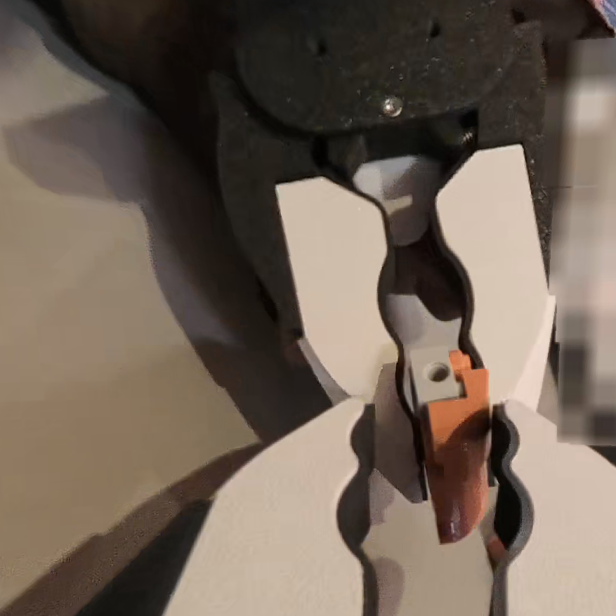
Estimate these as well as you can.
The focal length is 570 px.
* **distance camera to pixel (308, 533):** 3.3 inches.
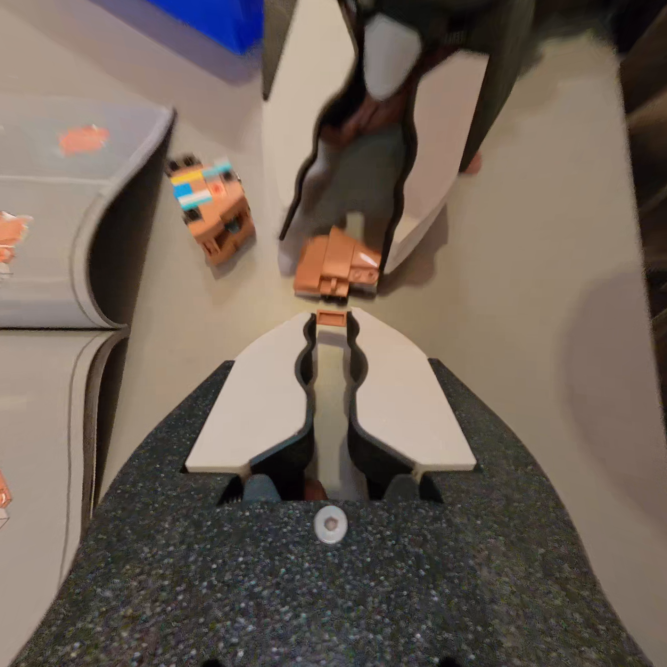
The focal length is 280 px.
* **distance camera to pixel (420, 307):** 6.8 inches.
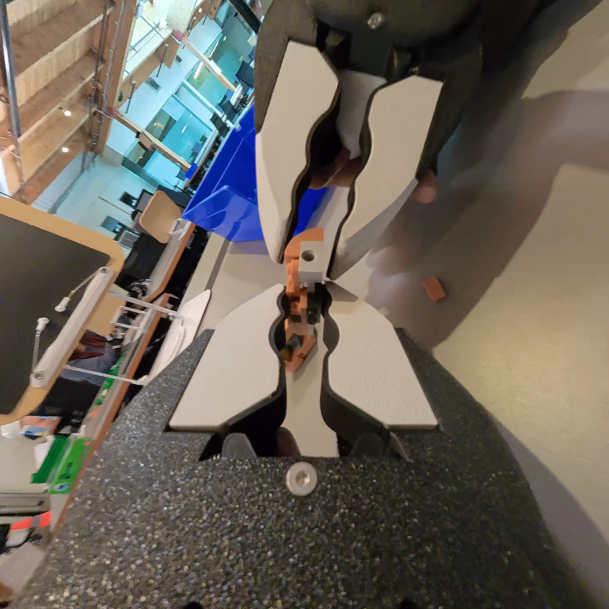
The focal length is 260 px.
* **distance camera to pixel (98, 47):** 194.9 inches.
